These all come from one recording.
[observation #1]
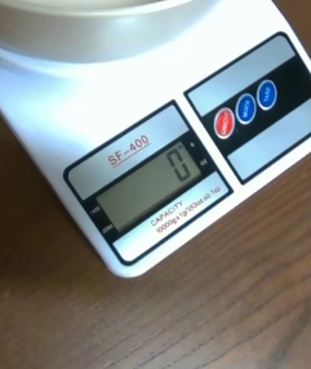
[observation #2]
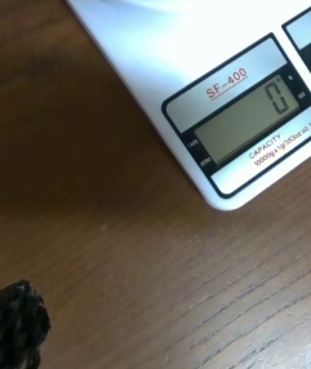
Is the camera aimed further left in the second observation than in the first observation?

yes

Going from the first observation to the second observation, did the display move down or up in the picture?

up

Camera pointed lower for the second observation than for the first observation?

yes

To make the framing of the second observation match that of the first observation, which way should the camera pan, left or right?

right

